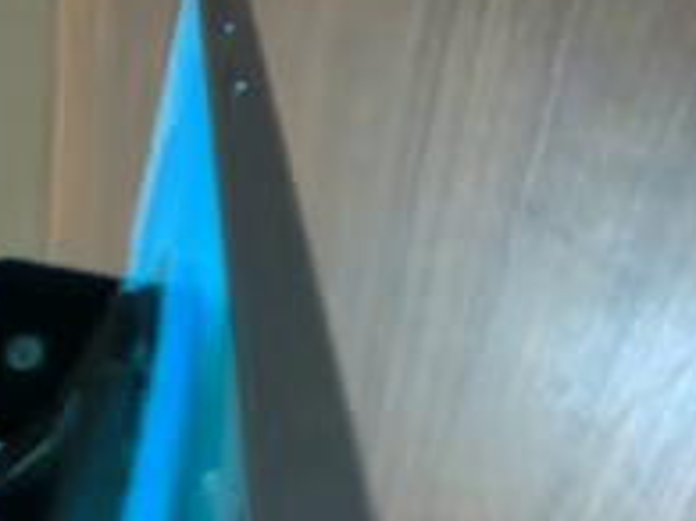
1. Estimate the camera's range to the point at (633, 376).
Around 44.7 cm.
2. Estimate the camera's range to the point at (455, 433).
Around 51.7 cm.
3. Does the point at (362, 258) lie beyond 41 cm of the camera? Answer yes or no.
Yes.
